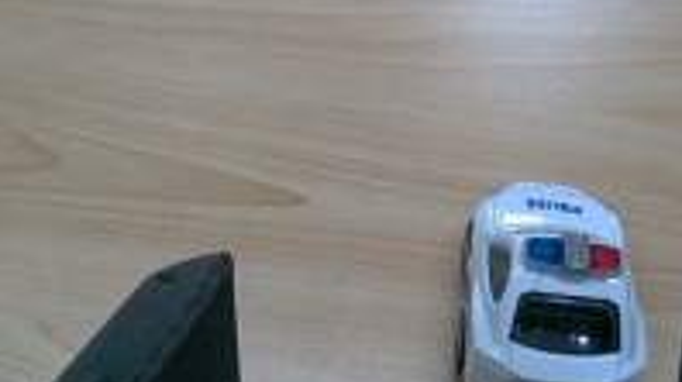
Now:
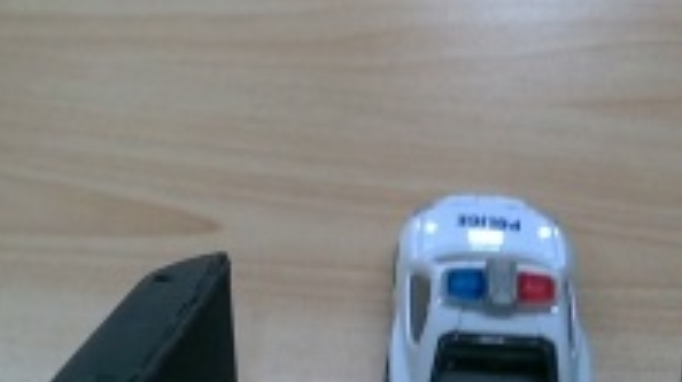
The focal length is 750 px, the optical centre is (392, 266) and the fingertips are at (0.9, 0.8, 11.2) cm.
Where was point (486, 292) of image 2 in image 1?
[563, 258]
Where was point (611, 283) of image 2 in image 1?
[653, 269]
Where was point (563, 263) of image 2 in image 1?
[620, 243]
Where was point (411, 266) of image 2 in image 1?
[488, 238]
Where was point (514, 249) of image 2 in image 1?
[579, 228]
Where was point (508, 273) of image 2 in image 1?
[581, 243]
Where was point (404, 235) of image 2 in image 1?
[479, 213]
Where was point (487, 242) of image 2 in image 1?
[555, 221]
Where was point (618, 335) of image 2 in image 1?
[658, 313]
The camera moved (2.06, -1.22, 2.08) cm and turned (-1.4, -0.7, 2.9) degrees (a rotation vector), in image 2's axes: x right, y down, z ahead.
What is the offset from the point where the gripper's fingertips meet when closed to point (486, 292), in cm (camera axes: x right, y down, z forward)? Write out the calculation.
Match in image 1: (563, 258)
Lens distortion: small
With the camera's turn undone = (563, 258) rotated by (1.4, 0.7, -2.9) degrees = (572, 231)
Parallax in x = 572 - 486 = 86 px
Pixels from centre = 572 - 392 = 180 px
Depth = (focal length × move right - pixels from centre × move ahead) / parallax = (750 × 2.06 - 180 × 2.08) / 86 = (1545 - 374.4) / 86 = 1170.6 / 86 = 13.6 cm
Right of the camera = (x - centre x) × depth / focal length = (486 - 392) × 13.6 / 750 = 1.7 cm
Down from the camera = (y - centre y) × depth / focal length = (292 - 266) × 13.6 / 750 = 0.5 cm
From the fingertips = (right, down, depth) - fingertips = (1.7, 0.5, 13.6) - (0.9, 0.8, 11.2) = (0.8, -0.3, 2.4) cm
Would the fingertips close on that exact spot? no
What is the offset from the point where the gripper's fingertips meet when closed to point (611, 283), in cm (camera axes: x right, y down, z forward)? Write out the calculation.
Match in image 1: (653, 269)
Lens distortion: small
With the camera's turn undone = (653, 269) rotated by (1.4, 0.7, -2.9) degrees = (663, 237)
Parallax in x = 663 - 611 = 52 px
Pixels from centre = 663 - 392 = 271 px
Depth = (focal length × move right - pixels from centre × move ahead) / parallax = (750 × 2.06 - 271 × 2.08) / 52 = (1545 - 563.68) / 52 = 981.32 / 52 = 18.9 cm
Right of the camera = (x - centre x) × depth / focal length = (611 - 392) × 18.9 / 750 = 5.5 cm
Down from the camera = (y - centre y) × depth / focal length = (283 - 266) × 18.9 / 750 = 0.4 cm
From the fingertips = (right, down, depth) - fingertips = (5.5, 0.4, 18.9) - (0.9, 0.8, 11.2) = (4.6, -0.4, 7.7) cm
Would the fingertips close on that exact spot? no
